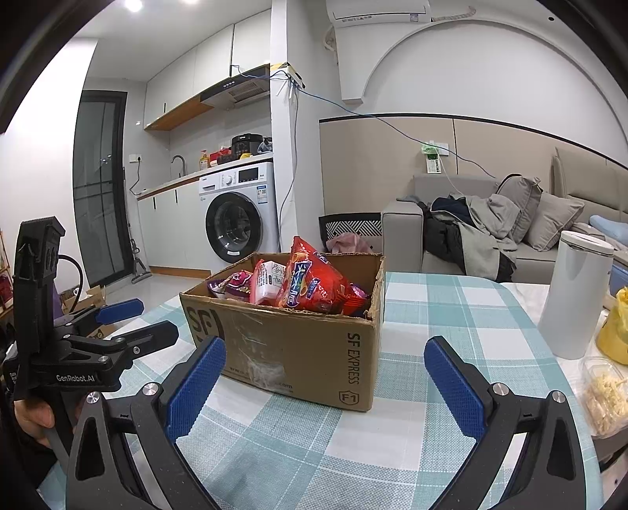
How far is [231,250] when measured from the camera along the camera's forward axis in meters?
1.599

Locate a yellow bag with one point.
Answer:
(616, 330)

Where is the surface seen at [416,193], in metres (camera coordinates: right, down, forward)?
(0.652, -0.550, 1.564)

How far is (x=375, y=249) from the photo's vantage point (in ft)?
6.172

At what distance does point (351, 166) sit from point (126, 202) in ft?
7.803

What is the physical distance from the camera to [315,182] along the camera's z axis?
1739 mm

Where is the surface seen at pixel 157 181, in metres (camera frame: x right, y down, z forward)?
(-1.996, -1.081, 2.218)

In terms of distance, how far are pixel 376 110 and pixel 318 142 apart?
0.561 m

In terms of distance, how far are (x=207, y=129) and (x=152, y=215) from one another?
1.096 metres

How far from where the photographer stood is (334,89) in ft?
5.323

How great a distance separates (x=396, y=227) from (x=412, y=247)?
11.9 cm

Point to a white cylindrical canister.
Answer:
(573, 306)

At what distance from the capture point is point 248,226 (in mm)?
1626

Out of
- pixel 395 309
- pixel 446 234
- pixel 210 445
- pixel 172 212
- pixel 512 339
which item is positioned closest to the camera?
pixel 210 445

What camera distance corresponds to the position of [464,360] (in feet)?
0.790

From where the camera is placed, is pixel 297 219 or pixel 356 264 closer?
pixel 356 264

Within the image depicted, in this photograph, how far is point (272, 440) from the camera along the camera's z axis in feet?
0.559

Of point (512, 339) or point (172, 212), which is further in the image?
point (172, 212)

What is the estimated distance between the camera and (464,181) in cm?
142.1
